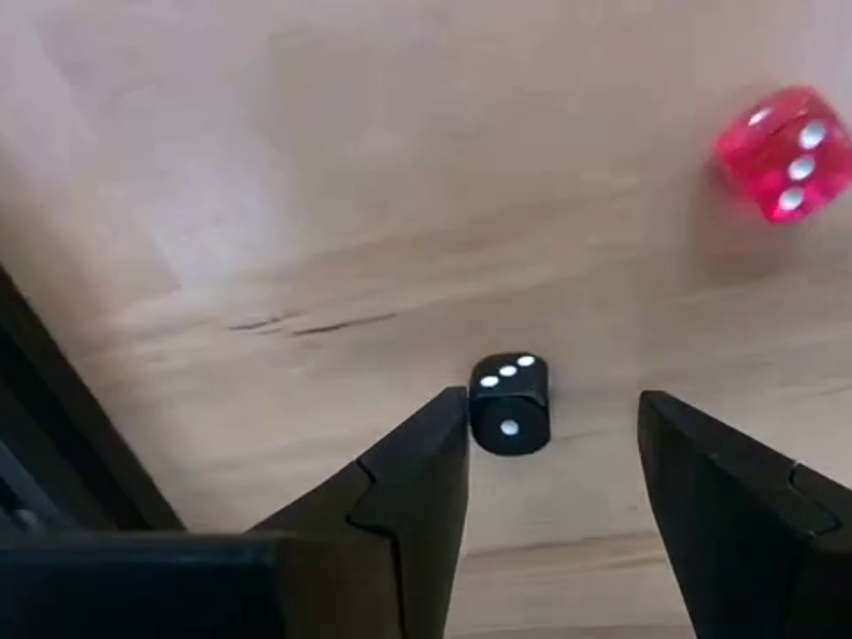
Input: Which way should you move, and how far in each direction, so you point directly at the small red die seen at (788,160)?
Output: 2.8cm right, then 5.0cm up
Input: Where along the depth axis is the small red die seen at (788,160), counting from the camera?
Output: Approximately 7.4cm
